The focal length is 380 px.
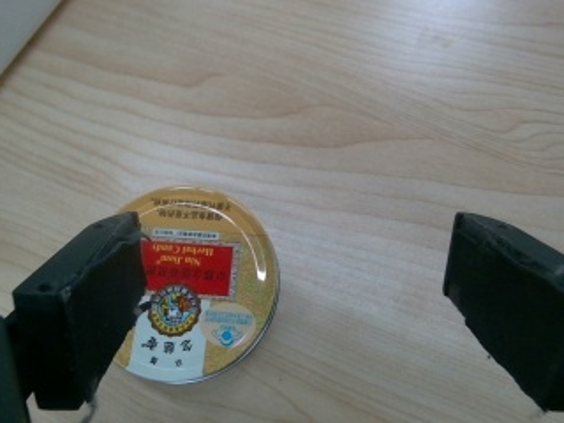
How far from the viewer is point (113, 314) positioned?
0.250 feet

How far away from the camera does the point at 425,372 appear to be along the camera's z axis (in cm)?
14.6

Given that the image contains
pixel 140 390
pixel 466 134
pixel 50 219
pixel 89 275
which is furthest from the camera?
pixel 466 134

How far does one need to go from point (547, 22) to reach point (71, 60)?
0.254 metres

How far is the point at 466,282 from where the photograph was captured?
88 millimetres

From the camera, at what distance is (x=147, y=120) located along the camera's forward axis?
0.599 ft

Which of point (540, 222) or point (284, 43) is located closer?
point (540, 222)

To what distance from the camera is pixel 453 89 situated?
0.634ft

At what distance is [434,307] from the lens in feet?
0.507

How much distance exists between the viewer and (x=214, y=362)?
0.124 meters

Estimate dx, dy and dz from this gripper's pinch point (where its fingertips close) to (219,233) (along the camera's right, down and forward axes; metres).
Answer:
(-0.026, 0.002, 0.026)

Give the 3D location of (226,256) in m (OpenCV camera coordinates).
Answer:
(-0.020, 0.016, 0.136)

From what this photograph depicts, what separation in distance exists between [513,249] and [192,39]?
0.606 feet

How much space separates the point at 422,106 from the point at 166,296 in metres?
0.147

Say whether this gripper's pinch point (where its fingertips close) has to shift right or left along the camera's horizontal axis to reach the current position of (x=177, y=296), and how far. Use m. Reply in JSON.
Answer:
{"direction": "left", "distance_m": 0.040}

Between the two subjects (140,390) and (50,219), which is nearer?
(140,390)

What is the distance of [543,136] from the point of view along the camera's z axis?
18.5cm

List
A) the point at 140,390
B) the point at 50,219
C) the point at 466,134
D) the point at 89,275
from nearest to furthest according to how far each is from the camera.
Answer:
the point at 89,275 < the point at 140,390 < the point at 50,219 < the point at 466,134

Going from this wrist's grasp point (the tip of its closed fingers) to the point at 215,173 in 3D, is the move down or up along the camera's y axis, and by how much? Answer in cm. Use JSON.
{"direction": "up", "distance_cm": 2.4}

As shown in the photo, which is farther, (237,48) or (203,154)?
(237,48)

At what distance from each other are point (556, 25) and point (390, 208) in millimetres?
145

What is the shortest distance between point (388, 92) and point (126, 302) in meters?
0.160

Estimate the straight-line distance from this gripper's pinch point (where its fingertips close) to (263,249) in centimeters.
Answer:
2.8

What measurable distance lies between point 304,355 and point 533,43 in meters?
0.197

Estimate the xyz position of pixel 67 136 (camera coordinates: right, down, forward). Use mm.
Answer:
(-103, -36, 179)

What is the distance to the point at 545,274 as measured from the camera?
0.223 feet

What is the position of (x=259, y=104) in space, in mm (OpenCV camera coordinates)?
(-11, -52, 187)
